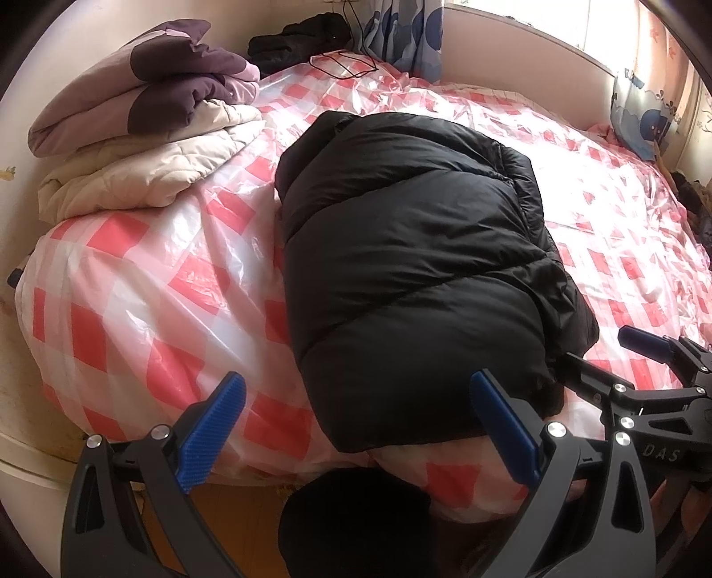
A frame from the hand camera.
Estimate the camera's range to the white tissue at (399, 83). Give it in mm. Not in the image
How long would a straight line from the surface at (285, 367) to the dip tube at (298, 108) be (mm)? No dip tube in view
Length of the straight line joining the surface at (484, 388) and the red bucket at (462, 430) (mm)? Red bucket not found
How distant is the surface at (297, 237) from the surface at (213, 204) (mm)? Around 136mm
